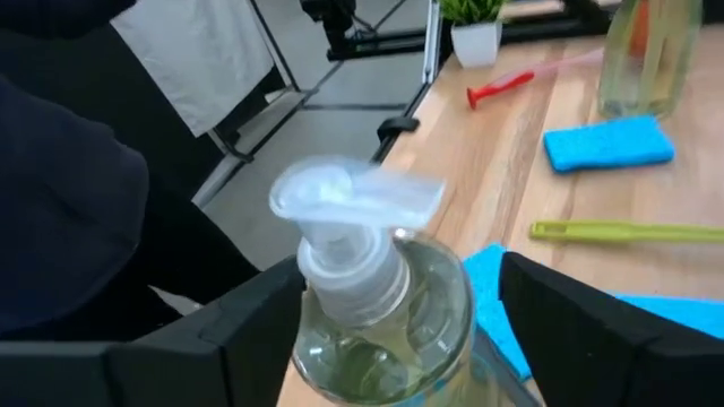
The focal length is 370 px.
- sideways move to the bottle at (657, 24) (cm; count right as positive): +26.3
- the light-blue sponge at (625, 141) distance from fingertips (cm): 36.8
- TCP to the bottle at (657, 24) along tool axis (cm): 28.1
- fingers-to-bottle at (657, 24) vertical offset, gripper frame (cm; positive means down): -9.6
